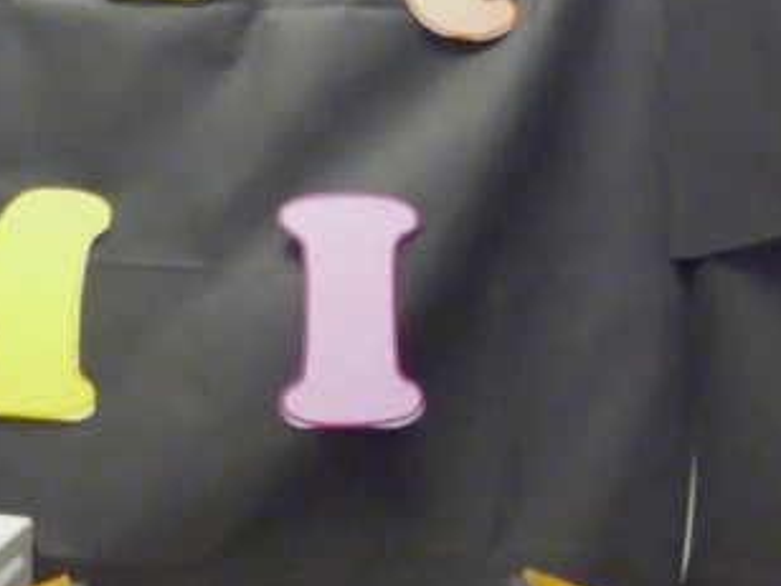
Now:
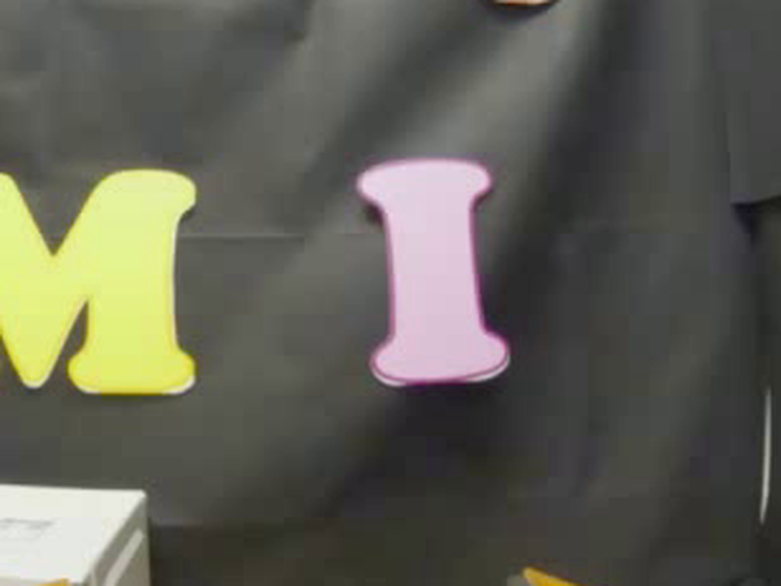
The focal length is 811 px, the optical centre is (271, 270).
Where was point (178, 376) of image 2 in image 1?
[78, 403]
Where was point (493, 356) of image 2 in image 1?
[406, 403]
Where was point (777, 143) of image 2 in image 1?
[719, 193]
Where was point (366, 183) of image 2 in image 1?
[288, 216]
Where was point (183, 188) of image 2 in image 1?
[99, 210]
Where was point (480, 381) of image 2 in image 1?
[392, 428]
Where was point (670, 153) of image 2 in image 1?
[608, 199]
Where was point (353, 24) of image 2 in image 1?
[289, 51]
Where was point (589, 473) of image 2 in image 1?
[503, 527]
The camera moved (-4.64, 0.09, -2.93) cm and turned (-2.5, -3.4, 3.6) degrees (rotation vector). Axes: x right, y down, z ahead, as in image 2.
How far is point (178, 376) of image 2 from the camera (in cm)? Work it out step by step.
Same point in image 1: (78, 403)
Lens distortion: too large to triangulate
Depth by eye ≈ 91.3 cm
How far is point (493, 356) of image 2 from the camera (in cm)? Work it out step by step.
Same point in image 1: (406, 403)
Lens distortion: too large to triangulate
Depth by eye ≈ 90.9 cm
